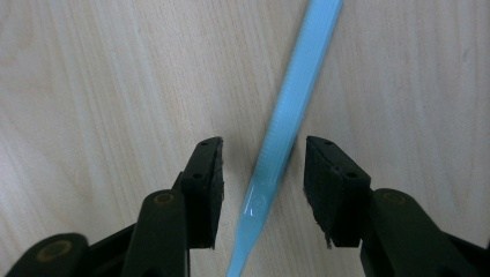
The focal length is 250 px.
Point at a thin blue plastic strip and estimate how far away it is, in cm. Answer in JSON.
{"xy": [273, 158], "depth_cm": 11.1}
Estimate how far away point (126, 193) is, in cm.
12.3
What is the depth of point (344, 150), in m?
0.11
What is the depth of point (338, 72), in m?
0.11
